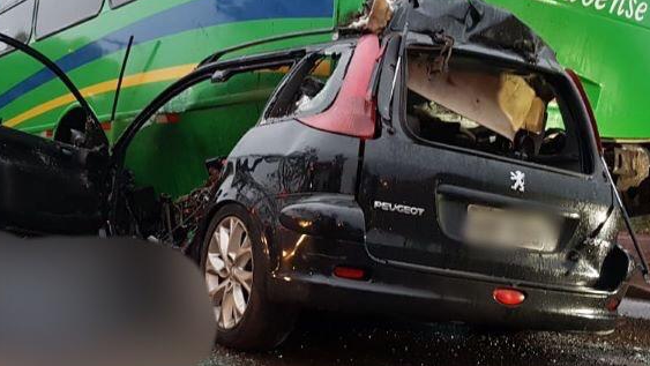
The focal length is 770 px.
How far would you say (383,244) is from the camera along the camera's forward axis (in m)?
3.38

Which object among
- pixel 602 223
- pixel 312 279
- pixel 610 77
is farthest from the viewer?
pixel 610 77

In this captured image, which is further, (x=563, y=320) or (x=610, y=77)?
(x=610, y=77)

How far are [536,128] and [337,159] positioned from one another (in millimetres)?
1542

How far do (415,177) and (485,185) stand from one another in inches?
13.9

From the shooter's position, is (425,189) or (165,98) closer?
(425,189)

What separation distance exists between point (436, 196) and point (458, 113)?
837mm

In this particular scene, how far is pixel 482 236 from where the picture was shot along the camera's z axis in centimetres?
354

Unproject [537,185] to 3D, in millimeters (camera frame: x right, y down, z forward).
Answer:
(979, 10, 3710)

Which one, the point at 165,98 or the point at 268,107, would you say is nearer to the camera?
the point at 268,107

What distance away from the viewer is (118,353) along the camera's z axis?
371cm

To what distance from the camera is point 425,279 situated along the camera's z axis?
3.39m

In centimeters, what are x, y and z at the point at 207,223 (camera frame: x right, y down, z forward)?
(-63, 22, 407)

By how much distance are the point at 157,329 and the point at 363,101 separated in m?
1.74

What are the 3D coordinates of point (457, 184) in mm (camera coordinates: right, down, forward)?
(582, 4, 3501)

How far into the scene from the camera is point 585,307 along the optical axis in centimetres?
381

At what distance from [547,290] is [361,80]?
1287 millimetres

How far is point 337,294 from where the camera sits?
3315 millimetres

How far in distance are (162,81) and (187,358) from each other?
3072 millimetres

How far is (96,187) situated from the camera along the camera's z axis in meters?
5.82

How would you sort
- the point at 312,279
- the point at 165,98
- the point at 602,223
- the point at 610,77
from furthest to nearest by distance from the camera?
the point at 610,77 > the point at 165,98 > the point at 602,223 > the point at 312,279

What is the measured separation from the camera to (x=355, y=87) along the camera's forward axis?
3.56 m

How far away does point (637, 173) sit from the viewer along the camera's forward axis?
662 cm
